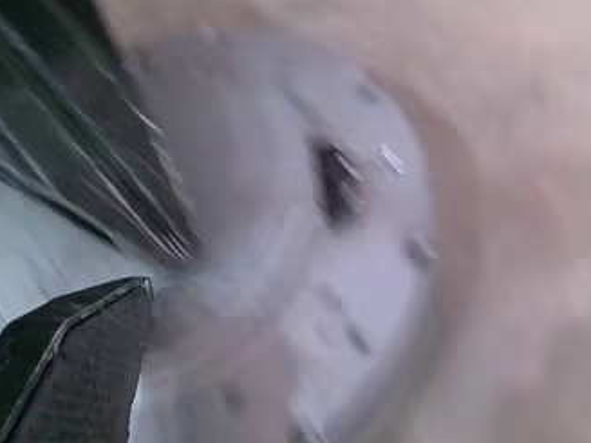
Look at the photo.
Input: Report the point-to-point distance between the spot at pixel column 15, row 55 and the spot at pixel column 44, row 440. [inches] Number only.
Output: 2
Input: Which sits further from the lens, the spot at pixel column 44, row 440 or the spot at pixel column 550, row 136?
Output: spot at pixel column 550, row 136
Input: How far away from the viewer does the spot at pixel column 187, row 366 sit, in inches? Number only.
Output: 4
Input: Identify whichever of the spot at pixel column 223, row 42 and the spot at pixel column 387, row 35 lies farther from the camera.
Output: spot at pixel column 387, row 35
